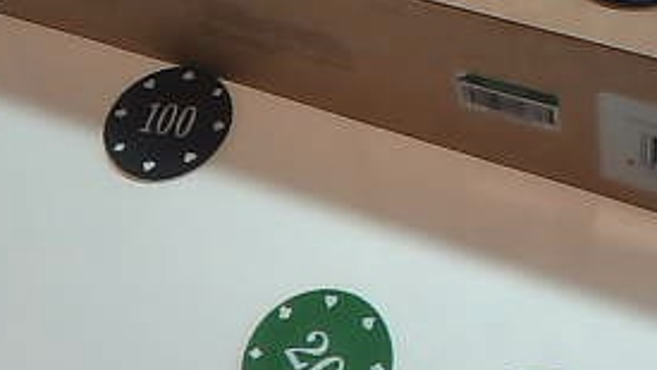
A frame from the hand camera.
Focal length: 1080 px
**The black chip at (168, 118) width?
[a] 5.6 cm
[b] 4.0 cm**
b

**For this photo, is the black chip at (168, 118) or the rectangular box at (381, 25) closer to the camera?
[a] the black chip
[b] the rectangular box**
b

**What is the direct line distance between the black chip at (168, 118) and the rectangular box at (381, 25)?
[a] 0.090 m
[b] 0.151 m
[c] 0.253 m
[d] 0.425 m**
a

